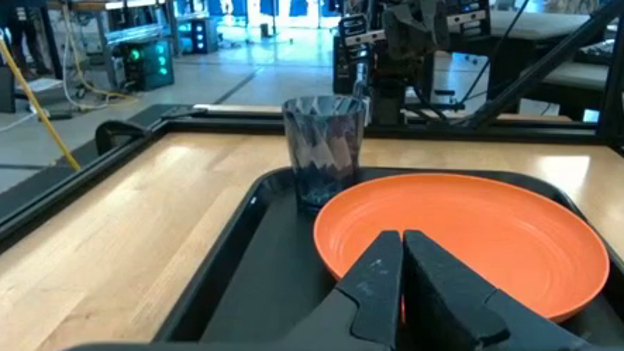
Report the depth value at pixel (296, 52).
545.6 cm
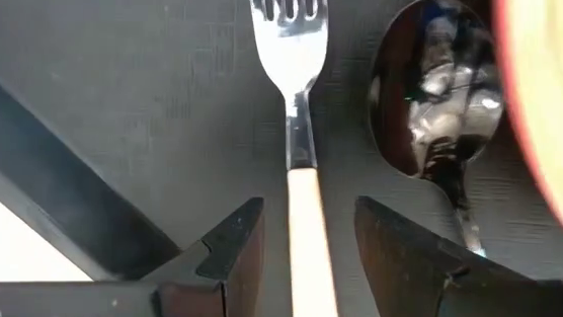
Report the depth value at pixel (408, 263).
6.9 cm
